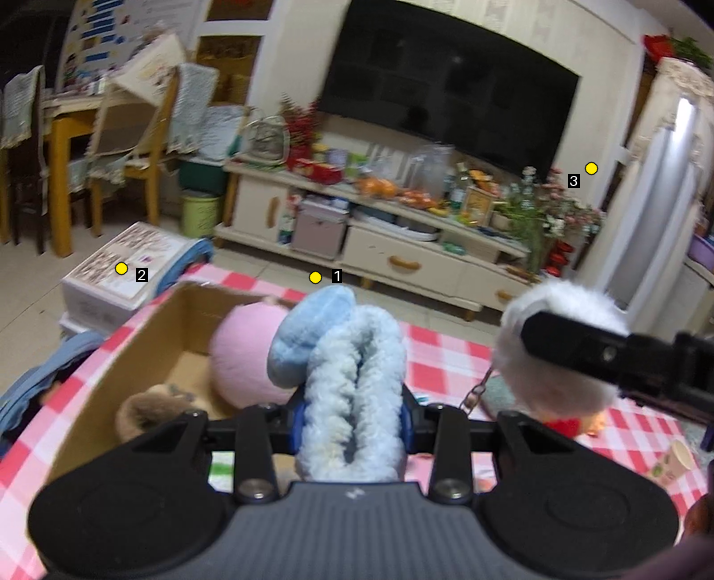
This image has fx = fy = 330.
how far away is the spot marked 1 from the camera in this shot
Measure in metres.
1.45
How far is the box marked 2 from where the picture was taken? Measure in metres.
0.45
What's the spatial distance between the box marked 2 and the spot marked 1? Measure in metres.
1.03
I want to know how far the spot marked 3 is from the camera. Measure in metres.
1.29
